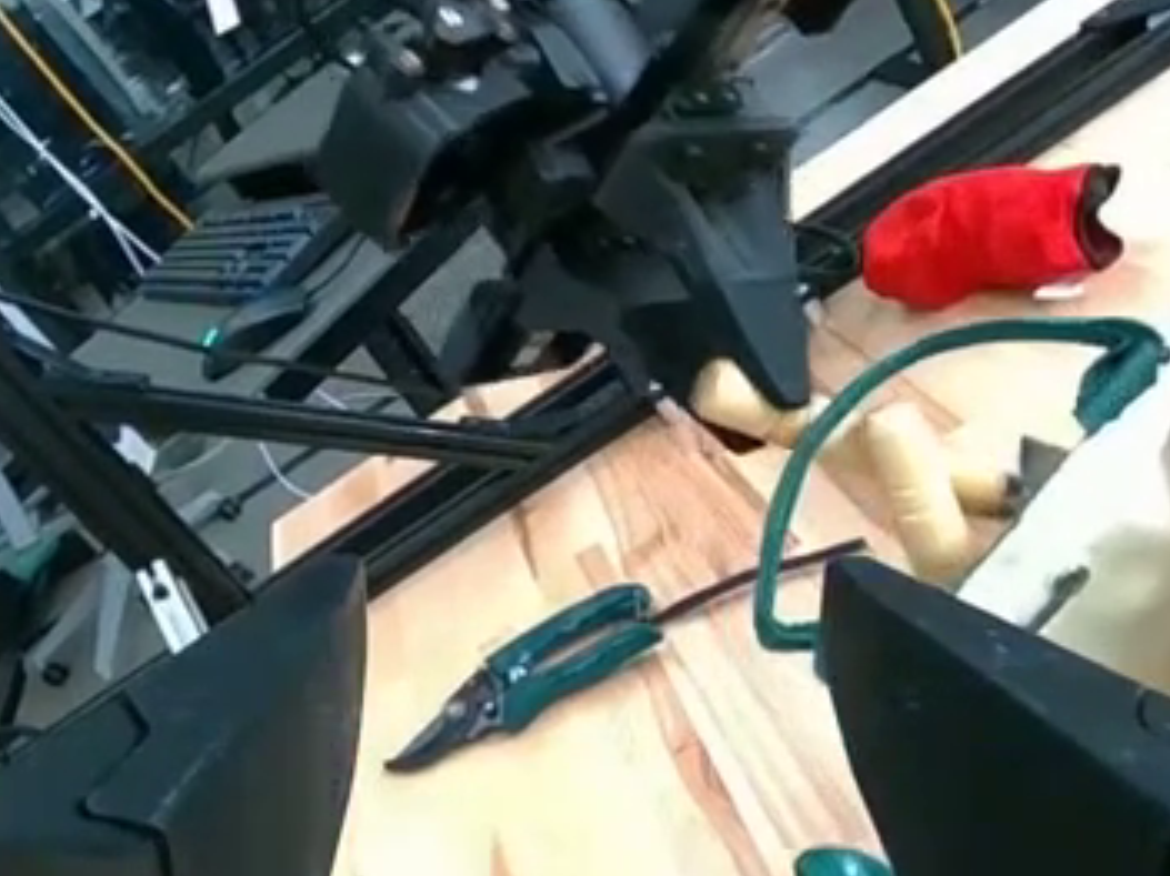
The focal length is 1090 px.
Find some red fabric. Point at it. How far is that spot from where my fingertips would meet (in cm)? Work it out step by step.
Where the fingertips would meet: pixel (616, 594), depth ≈ 10.9 cm
Red fabric: pixel (998, 228), depth ≈ 55.7 cm
Forward = object depth - fingertip depth = 55.7 - 10.9 = 44.8 cm
Right of the fingertips ≈ 24.1 cm
Down from the fingertips ≈ -11.2 cm
Straight-line distance = √(forward² + right² + down²) = √(44.8² + 24.1² + (-11.2)²) = 52.1 cm
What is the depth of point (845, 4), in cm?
28.2
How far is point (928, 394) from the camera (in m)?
0.561
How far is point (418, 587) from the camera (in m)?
0.685
